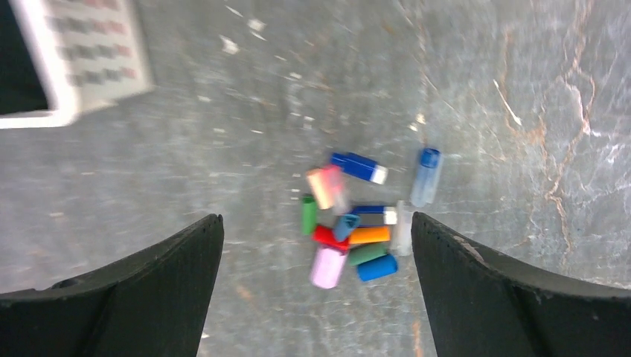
how far left or right do the fingers have to go to be in line with the dark blue pen cap at pixel [430, 155]
Roughly 7.9 centimetres right for the dark blue pen cap at pixel [430, 155].
